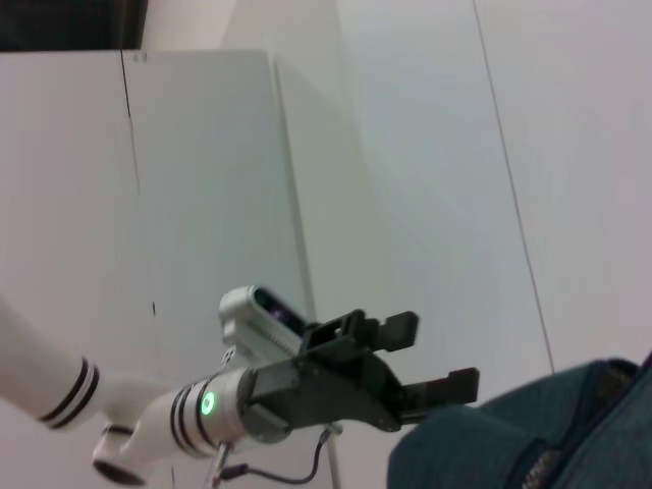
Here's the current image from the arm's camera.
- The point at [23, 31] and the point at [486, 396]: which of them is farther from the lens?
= point at [23, 31]
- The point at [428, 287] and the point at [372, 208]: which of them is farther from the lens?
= point at [372, 208]
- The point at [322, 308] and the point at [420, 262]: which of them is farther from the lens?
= point at [322, 308]
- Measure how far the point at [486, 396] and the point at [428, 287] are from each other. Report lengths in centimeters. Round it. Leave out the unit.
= 20
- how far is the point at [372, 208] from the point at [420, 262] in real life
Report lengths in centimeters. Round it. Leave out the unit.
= 19
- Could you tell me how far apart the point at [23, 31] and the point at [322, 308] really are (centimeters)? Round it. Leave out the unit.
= 342
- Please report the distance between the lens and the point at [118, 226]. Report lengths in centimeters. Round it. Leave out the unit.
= 147
